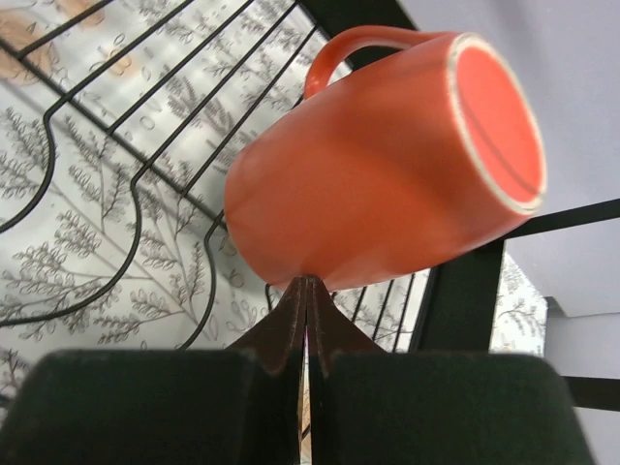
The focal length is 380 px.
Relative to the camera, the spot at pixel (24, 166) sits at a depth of 5.6in.
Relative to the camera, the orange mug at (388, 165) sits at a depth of 4.2in.
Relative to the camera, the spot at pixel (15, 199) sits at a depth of 5.5in.
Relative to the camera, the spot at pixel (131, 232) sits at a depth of 6.4in.
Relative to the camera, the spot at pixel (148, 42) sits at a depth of 7.3in.
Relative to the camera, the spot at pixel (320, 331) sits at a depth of 3.6in.
